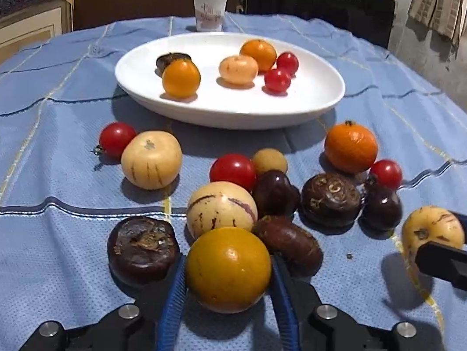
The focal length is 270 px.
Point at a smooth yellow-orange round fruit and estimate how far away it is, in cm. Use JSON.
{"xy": [229, 270], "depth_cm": 10.0}
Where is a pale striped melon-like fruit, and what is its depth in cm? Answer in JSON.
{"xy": [221, 210], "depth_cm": 13.9}
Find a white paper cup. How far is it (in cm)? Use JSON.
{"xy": [210, 11], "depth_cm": 44.9}
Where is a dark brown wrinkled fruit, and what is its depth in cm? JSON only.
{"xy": [143, 250], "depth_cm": 13.1}
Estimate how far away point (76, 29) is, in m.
0.983
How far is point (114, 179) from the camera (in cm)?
18.9
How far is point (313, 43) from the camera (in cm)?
49.7
